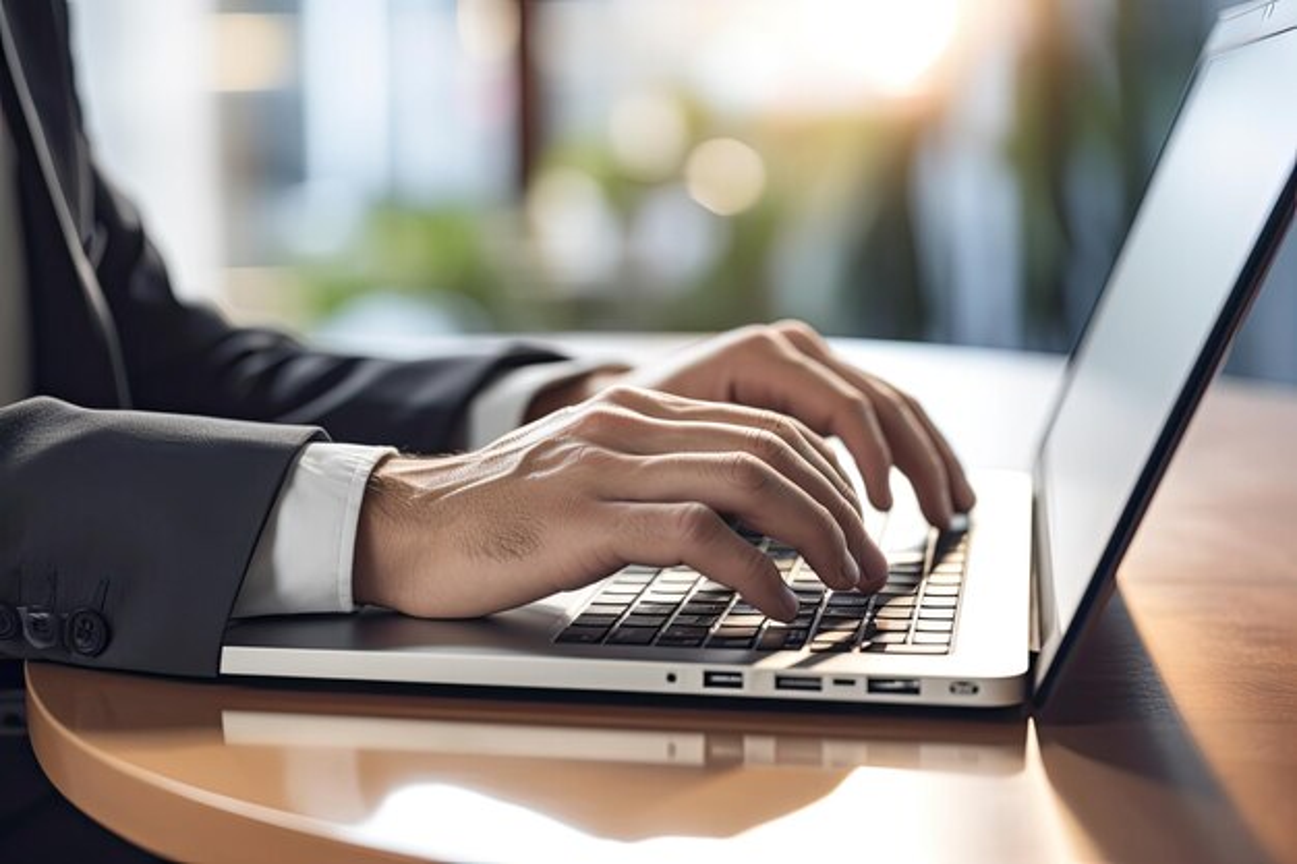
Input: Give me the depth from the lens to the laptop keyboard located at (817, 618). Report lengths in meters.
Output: Close to 0.823 m.
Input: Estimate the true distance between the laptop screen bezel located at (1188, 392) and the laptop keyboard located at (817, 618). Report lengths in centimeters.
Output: Looks like 15.3 cm.
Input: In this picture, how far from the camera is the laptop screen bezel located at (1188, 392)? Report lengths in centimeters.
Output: The depth is 72.8 cm.
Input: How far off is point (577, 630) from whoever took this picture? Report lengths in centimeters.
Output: It's roughly 81.1 cm from the lens.
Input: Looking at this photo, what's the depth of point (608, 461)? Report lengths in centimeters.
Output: Looks like 81.3 cm.
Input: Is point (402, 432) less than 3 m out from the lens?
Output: yes
